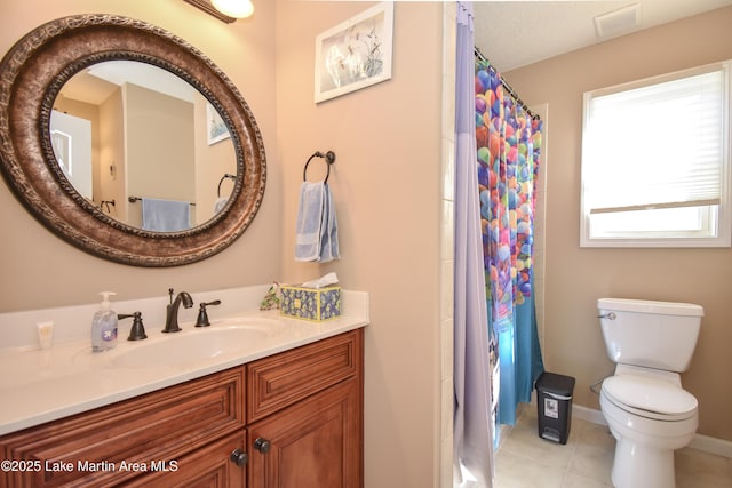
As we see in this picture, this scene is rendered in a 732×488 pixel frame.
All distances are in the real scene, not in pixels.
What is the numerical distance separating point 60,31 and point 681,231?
3.03 meters

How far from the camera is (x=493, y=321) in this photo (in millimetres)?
1633

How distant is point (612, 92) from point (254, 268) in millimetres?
2474

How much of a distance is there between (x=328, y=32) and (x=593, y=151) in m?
1.89

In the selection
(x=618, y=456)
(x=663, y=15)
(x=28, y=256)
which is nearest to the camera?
(x=28, y=256)

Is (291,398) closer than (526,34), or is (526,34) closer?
(291,398)

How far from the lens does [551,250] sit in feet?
7.48

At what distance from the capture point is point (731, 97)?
1727 mm

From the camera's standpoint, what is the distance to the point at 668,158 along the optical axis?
1.91 m

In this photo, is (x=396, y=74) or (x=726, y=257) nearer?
(x=396, y=74)

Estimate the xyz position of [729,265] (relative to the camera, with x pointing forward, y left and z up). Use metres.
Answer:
(1.74, -2.01, -0.12)

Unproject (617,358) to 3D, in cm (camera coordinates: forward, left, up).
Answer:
(188, -150, -68)

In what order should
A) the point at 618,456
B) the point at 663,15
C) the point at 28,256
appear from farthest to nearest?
1. the point at 663,15
2. the point at 618,456
3. the point at 28,256

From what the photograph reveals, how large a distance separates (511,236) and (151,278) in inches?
70.8

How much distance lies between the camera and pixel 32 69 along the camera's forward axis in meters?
0.94

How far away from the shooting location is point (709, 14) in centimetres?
180

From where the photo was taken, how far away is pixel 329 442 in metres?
1.12

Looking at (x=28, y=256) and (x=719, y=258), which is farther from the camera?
(x=719, y=258)

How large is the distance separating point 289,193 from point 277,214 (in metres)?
0.13

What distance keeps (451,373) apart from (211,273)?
3.50ft

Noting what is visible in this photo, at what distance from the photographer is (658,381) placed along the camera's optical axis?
5.47 ft

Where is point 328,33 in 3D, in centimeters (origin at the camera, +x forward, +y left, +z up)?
(137, 16, 92)

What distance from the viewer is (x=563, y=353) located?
2236 mm
